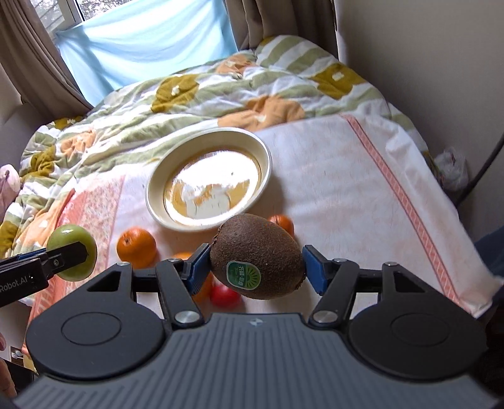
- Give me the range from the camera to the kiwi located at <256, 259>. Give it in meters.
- 0.115 m
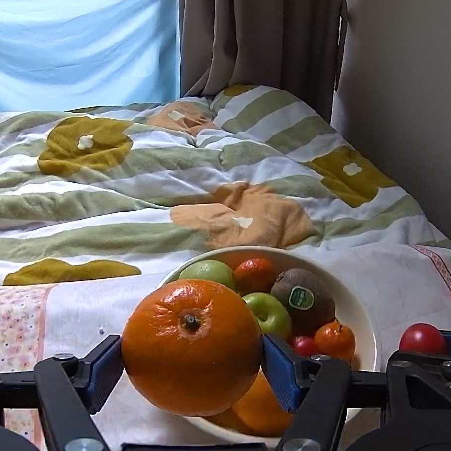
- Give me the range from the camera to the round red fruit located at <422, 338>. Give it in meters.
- 0.179 m
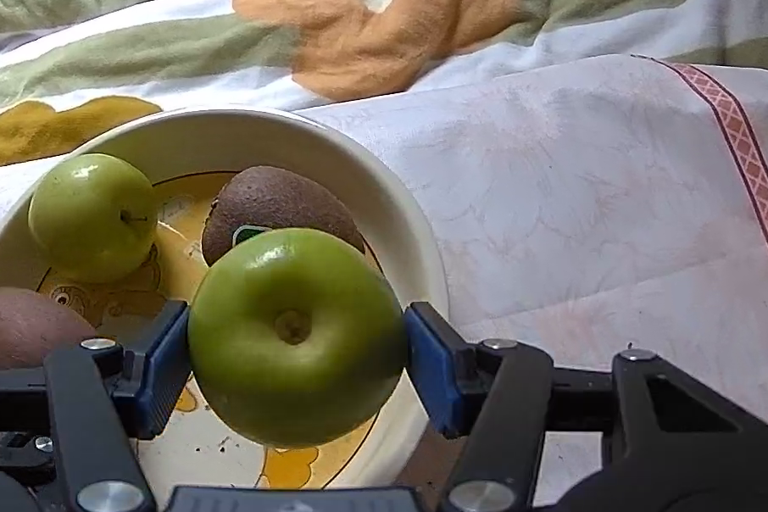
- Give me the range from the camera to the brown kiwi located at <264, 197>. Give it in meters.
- 0.231 m
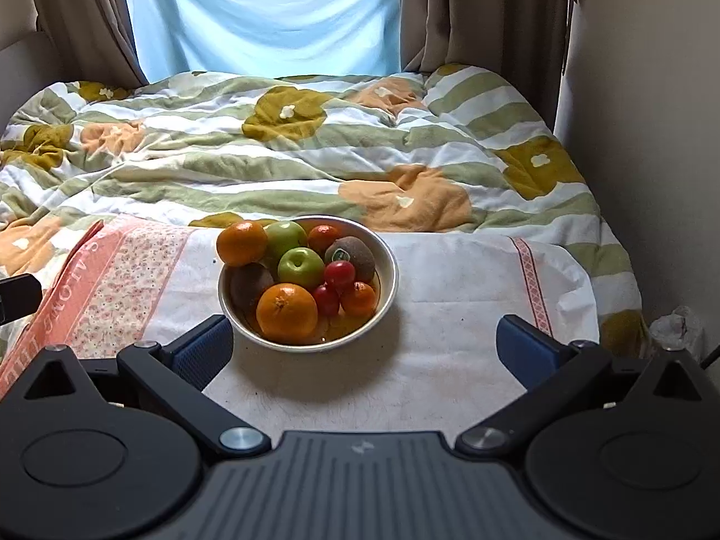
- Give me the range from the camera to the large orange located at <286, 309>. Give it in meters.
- 0.386 m
